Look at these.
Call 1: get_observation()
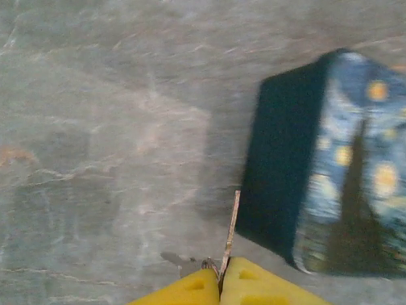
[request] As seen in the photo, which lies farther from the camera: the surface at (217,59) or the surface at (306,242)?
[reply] the surface at (217,59)
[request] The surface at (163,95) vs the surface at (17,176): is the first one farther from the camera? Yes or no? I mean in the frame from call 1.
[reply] yes
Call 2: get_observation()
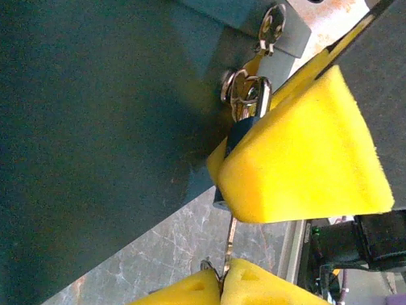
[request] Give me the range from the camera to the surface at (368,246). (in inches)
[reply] approx. 15.7in
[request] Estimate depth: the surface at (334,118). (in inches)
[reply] approx. 2.7in
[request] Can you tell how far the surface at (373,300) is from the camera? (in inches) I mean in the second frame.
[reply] approx. 25.9in
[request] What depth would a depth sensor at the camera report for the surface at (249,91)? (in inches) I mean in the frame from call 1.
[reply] approx. 9.4in
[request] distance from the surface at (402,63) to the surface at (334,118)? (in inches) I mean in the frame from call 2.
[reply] approx. 0.9in
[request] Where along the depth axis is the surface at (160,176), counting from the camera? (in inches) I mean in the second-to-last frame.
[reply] approx. 8.3in
